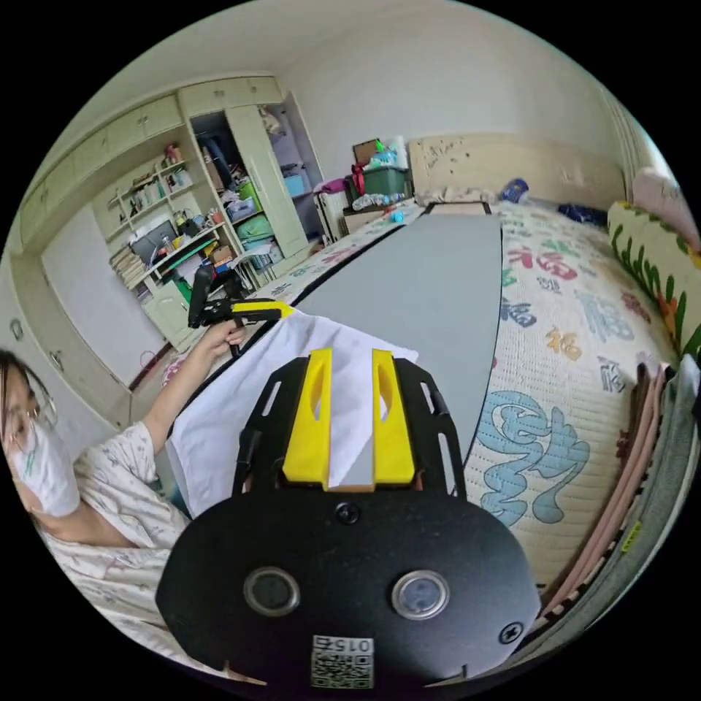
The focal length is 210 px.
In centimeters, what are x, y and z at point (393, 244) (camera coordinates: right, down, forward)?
(17.9, -44.0, 74.8)

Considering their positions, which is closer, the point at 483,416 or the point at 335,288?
the point at 483,416

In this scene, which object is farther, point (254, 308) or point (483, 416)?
point (254, 308)

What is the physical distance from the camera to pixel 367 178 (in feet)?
5.453

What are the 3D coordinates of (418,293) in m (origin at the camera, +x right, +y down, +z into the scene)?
(0.155, -0.135, 0.433)

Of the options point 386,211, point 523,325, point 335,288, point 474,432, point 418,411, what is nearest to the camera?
point 418,411

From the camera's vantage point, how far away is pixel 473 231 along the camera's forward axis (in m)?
0.699

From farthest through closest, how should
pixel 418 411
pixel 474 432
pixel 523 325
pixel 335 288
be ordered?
pixel 335 288, pixel 523 325, pixel 474 432, pixel 418 411

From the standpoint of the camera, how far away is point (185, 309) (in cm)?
187.4

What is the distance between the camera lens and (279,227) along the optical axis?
235.9 cm

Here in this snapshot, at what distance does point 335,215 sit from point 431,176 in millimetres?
1165

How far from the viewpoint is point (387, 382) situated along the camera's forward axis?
0.096 metres

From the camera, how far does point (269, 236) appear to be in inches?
92.65

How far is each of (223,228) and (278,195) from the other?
85.1 cm

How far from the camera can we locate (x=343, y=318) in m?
0.439

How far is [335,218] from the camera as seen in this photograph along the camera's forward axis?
2161 millimetres

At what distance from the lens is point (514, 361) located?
0.261 meters

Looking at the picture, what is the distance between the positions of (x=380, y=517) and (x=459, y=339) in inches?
13.16

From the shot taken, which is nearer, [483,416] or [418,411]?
[418,411]

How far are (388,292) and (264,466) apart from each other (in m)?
0.462

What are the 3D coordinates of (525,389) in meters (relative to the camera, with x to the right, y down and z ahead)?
(0.248, 0.049, 0.226)

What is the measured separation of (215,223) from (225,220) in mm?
133

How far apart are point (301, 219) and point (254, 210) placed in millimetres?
800
